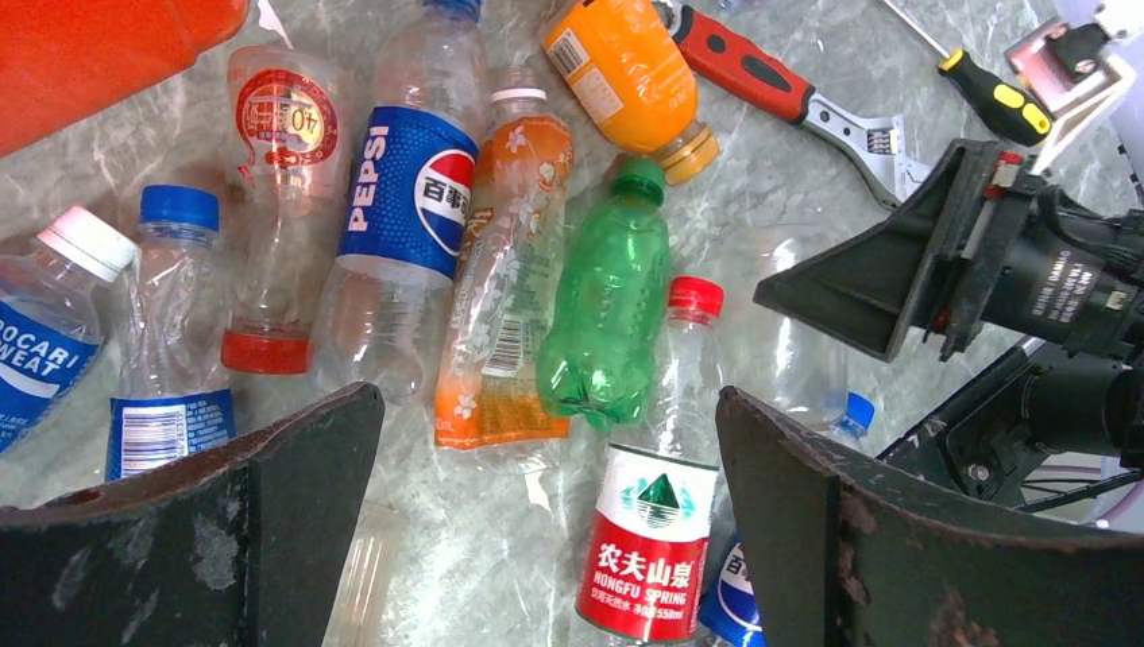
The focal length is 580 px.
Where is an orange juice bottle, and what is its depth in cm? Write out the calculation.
Pixel: (609, 46)
Edges: (591, 117), (680, 54)
Size in the image = √((680 − 591)² + (117 − 54)²) = 109 px
Real size ≈ 5.9 cm
Distance = focal length × real size / size in the image = 580 × 5.9 / 109 = 31.4 cm
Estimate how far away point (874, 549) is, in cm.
7.2
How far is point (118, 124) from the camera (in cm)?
28.9
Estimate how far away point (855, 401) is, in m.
0.36
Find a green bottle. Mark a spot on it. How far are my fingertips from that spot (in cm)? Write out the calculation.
Where the fingertips would meet: at (546, 395), depth ≈ 14.9 cm
Green bottle: at (598, 349), depth ≈ 28.3 cm
Ahead = object depth − fingertip depth = 28.3 − 14.9 = 13.4 cm
Right of the fingertips ≈ 2.0 cm
Down from the fingertips ≈ -0.7 cm
Straight-line distance = √(ahead² + right² + down²) = √(13.4² + 2.0² + (-0.7)²) = 13.6 cm
